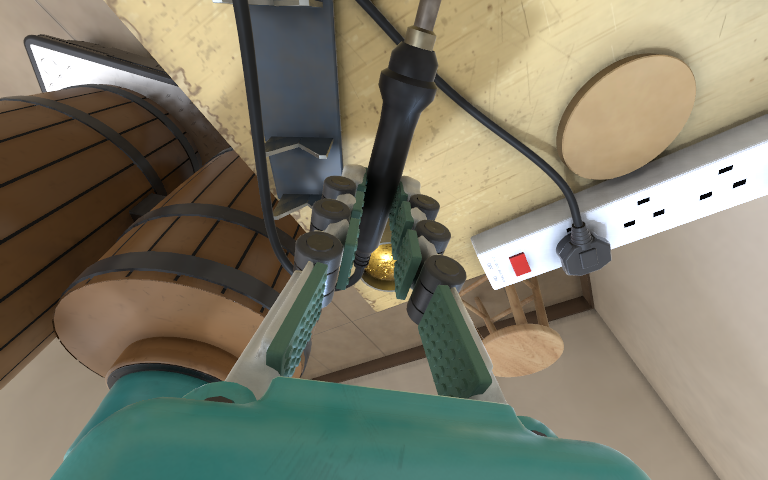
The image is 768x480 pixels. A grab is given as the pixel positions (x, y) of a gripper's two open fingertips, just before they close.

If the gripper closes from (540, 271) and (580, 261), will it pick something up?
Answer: No

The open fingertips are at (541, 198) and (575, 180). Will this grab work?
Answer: Yes

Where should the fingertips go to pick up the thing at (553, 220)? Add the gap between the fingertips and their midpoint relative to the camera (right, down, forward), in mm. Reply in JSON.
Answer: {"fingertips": [[535, 204], [605, 211]], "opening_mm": 63, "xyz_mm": [160, -27, 249]}

